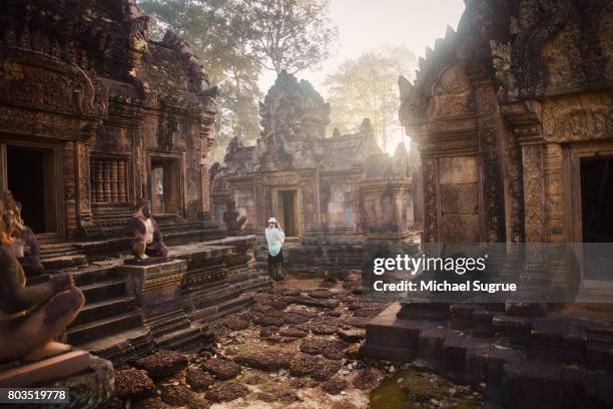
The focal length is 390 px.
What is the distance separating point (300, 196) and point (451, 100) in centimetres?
893

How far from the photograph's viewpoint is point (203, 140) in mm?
10758

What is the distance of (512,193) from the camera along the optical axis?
5230mm

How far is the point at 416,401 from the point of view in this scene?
419 cm

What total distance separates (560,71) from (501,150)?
46.5 inches

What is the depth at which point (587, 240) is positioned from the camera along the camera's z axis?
6902mm

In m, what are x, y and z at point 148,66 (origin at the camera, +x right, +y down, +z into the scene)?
(-3.89, -3.40, 9.57)

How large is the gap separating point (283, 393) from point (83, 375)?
2.25m

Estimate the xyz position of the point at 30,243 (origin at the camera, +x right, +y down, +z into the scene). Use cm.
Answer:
(-317, 44, 446)

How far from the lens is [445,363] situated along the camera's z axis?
181 inches

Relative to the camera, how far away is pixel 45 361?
10.2 feet

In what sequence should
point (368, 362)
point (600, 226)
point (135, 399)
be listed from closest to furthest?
point (135, 399)
point (368, 362)
point (600, 226)

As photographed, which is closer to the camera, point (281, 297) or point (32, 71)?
point (32, 71)

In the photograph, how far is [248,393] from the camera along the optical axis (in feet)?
15.2

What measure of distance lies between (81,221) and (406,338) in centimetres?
614

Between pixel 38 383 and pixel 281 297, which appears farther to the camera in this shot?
pixel 281 297

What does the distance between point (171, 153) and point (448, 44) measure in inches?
275

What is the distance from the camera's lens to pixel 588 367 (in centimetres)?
374

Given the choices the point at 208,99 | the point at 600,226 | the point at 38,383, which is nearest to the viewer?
the point at 38,383

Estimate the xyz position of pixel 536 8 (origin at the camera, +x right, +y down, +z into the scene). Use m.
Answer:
(2.83, -2.41, 4.78)

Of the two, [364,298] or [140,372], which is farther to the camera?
[364,298]

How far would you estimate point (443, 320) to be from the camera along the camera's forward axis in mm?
5270

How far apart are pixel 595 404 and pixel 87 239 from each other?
7789 mm
